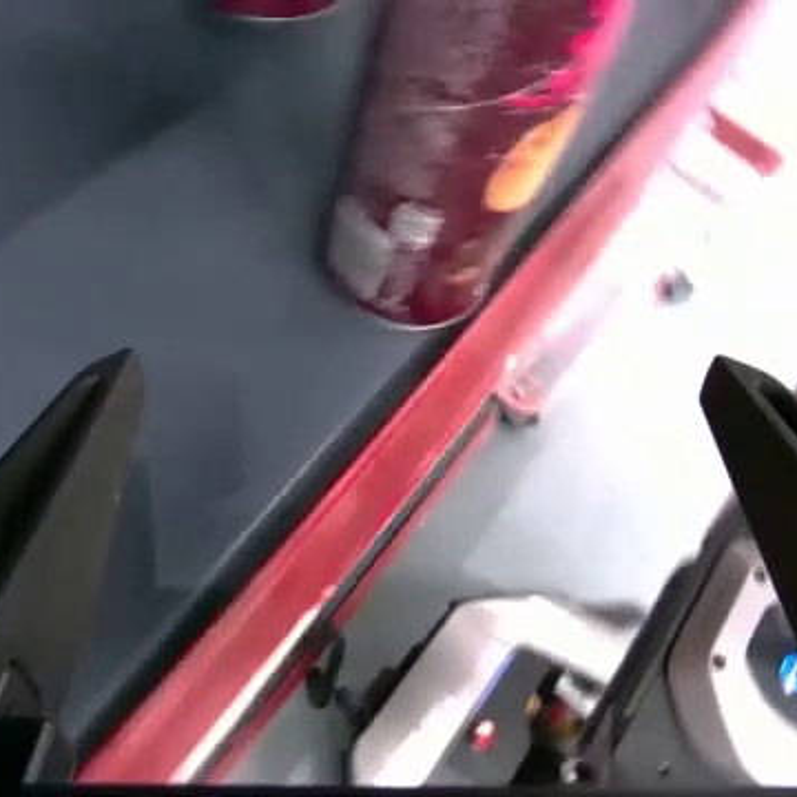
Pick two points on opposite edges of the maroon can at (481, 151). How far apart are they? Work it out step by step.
Actual size ≈ 6.0 cm
Opposite edges: (359, 115), (552, 173)
Apparent size = √((552 - 359)² + (173 - 115)²) = 202 px
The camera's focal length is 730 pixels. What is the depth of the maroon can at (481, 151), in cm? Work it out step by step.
Distance = focal length × actual size / apparent size = 730 × 6.0 / 202 = 21.7 cm
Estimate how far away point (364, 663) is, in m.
1.07
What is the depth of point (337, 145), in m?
0.30
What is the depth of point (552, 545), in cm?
123.6
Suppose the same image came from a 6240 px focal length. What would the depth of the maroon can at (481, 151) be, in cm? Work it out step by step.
Distance = focal length × actual size / apparent size = 6240 × 6.0 / 202 = 185.3 cm
